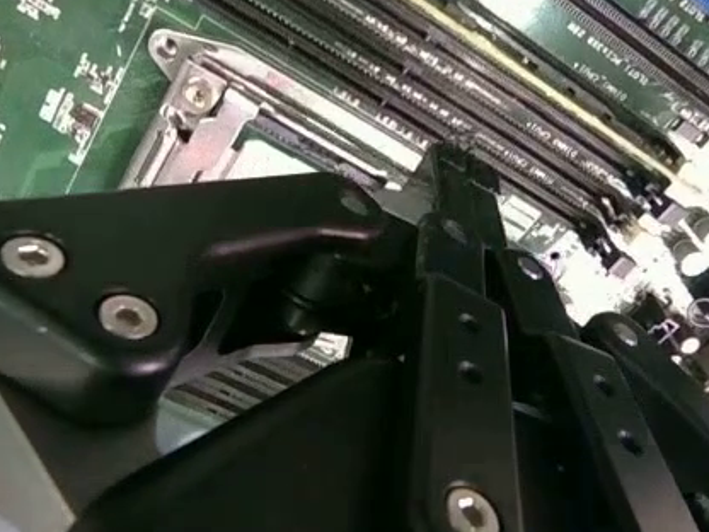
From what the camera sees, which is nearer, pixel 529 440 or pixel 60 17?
pixel 529 440

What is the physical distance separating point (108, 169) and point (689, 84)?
0.16m

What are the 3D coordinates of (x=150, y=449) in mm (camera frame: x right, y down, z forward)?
(-22, 19, 75)

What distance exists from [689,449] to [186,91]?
0.457 feet

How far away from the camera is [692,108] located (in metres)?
0.17

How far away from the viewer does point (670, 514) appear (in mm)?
75

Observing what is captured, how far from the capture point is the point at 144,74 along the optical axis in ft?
0.58

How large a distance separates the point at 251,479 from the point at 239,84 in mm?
127

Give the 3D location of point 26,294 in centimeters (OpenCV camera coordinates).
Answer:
(-3.3, 0.3, 7.1)

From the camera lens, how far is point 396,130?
183mm

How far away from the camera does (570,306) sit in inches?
8.28

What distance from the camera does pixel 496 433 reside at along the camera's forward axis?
0.08 m

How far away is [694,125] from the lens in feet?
0.59

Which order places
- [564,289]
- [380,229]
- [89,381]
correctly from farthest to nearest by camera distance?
[564,289]
[380,229]
[89,381]

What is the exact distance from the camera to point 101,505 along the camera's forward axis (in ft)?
0.20

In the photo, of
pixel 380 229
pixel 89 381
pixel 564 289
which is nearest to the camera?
pixel 89 381

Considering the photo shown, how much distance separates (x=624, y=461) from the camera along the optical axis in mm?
80

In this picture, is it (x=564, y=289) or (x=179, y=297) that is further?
(x=564, y=289)

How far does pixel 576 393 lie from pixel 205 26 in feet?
0.43

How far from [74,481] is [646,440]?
0.07 m

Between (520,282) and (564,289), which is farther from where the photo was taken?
(564,289)

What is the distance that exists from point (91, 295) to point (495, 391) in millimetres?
48

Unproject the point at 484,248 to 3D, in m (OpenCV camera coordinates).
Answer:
(0.025, -0.003, 0.126)
